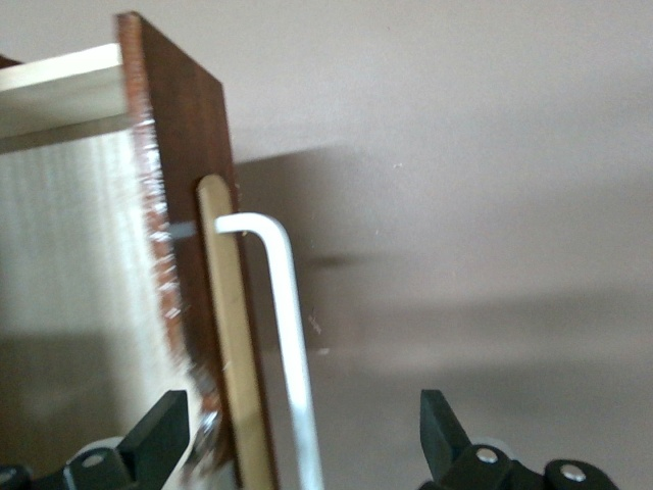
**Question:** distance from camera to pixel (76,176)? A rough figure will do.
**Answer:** 21 cm

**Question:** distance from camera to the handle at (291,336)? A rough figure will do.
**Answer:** 17 cm

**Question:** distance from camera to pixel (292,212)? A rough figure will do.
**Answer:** 34 cm

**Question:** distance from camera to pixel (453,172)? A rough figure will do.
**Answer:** 31 cm

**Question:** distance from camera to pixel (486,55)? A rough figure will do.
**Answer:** 30 cm

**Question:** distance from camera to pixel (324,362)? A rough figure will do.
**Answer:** 34 cm

